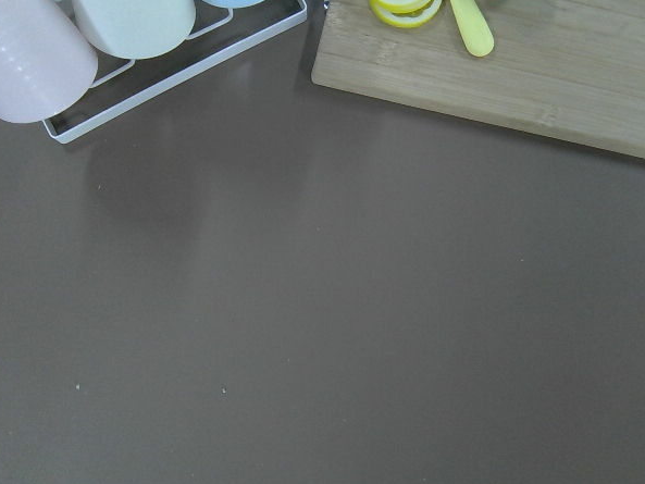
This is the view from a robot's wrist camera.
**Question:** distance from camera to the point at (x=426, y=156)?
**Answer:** ~405 mm

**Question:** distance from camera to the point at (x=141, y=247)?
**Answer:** ~393 mm

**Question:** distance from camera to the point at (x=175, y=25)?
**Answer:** ~321 mm

